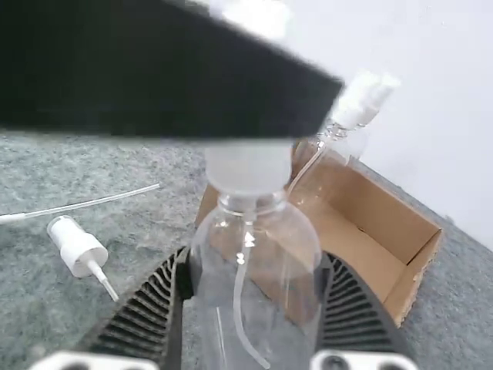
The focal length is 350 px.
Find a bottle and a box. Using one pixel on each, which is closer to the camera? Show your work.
Bottle: at (256, 254), depth ≈ 10.2 cm
Box: at (365, 227), depth ≈ 34.4 cm
Depths: 10.2 < 34.4
Closer to the camera: bottle
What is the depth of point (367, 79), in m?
0.257
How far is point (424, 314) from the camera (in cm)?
28.4
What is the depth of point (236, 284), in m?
0.106
